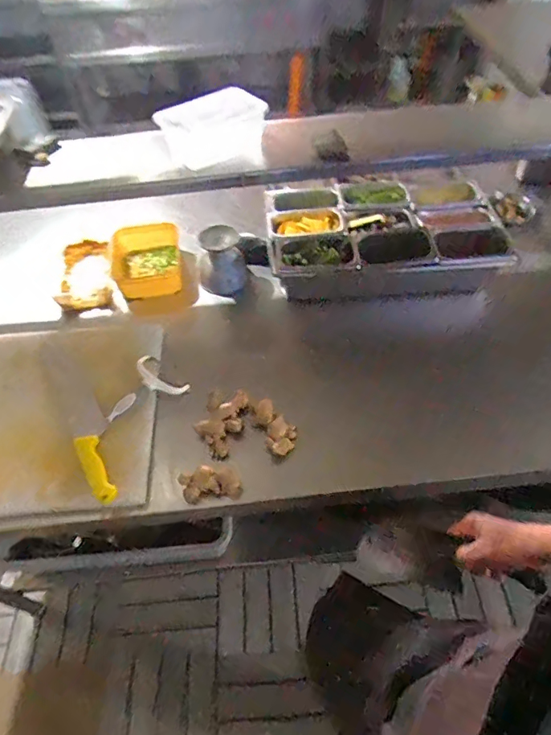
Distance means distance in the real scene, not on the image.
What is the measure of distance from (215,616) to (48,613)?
494mm

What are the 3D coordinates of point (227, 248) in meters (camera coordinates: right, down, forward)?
(-0.110, -0.273, 1.066)

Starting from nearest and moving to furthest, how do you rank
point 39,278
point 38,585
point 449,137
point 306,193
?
point 449,137
point 306,193
point 39,278
point 38,585

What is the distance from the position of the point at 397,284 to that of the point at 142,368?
1.834 feet

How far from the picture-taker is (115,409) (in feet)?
2.786

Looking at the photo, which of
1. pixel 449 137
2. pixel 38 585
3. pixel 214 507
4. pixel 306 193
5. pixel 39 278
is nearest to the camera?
pixel 214 507

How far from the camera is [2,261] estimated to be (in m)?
1.186

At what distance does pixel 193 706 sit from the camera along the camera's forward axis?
1.261 metres

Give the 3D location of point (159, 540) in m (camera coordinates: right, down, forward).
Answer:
(-0.284, 0.423, 1.131)

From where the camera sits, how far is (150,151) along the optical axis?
836 mm

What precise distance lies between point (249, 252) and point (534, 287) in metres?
0.634

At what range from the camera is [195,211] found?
1.225 metres

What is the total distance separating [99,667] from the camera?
1.273 meters

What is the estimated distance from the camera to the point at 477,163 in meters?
1.078

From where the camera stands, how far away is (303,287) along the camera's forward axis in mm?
1013

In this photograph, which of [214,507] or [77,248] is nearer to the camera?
[214,507]

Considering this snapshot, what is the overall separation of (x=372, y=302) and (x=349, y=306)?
50mm

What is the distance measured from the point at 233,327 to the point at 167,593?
2.728ft

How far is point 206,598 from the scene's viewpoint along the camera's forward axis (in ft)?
4.495

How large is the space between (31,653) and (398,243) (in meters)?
1.476

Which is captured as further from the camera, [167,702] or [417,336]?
[167,702]

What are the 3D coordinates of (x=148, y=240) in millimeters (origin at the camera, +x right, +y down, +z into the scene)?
(-314, -314, 1140)

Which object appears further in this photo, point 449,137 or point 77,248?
point 77,248
